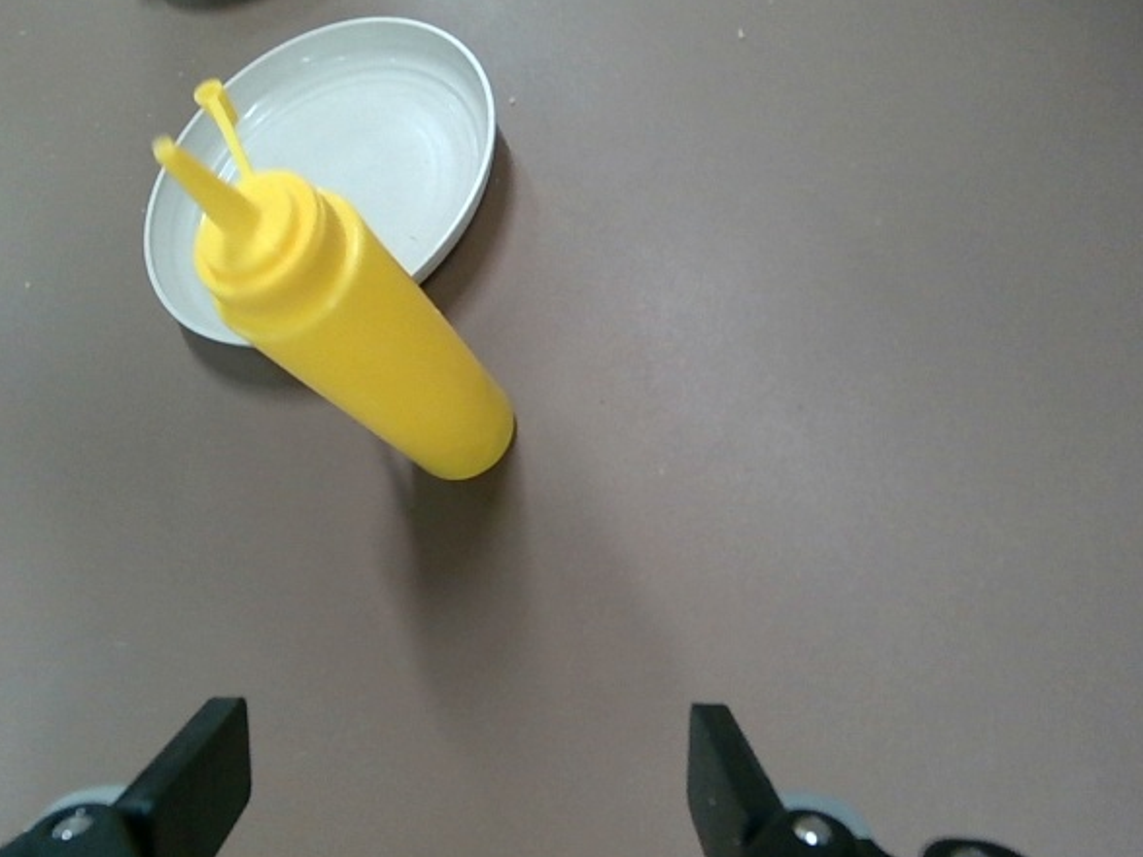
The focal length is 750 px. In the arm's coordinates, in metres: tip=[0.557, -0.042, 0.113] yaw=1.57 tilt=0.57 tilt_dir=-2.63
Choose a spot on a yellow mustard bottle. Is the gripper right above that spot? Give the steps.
Yellow mustard bottle: pixel (356, 327)
Going straight down, the gripper lands at: (592, 727)
Offset right in the picture ~ -0.035 m
Offset up in the picture ~ 0.102 m
Picture right, in the arm's axes = (cos(yaw), sin(yaw)) = (cos(1.57), sin(1.57)) = (0.001, 1.000)
Picture up, in the arm's axes = (-sin(yaw), cos(yaw)) = (-1.000, 0.001)
Move = offset right * picture right + offset up * picture up = -0.035 * (0.001, 1.000) + 0.102 * (-1.000, 0.001) = (-0.102, -0.035) m
Goal = tip + move = (0.557, -0.042) + (-0.102, -0.035) = (0.455, -0.077) m
Distance to move = sqrt((-0.102)**2 + (-0.035)**2) = 0.108 m
Lined up (within 0.02 m)? 0.108 >= 0.02, so no
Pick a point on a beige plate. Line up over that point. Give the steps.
Beige plate: pixel (385, 133)
Going straight down, the gripper lands at: (592, 727)
Offset right in the picture ~ -0.097 m
Offset up in the picture ~ 0.297 m
Picture right, in the arm's axes = (cos(yaw), sin(yaw)) = (cos(1.57), sin(1.57)) = (0.001, 1.000)
Picture up, in the arm's axes = (-sin(yaw), cos(yaw)) = (-1.000, 0.001)
Move = offset right * picture right + offset up * picture up = -0.097 * (0.001, 1.000) + 0.297 * (-1.000, 0.001) = (-0.297, -0.097) m
Goal = tip + move = (0.557, -0.042) + (-0.297, -0.097) = (0.260, -0.139) m
Distance to move = sqrt((-0.297)**2 + (-0.097)**2) = 0.312 m
Lined up before the move (within 0.02 m)? 0.312 >= 0.02, so no
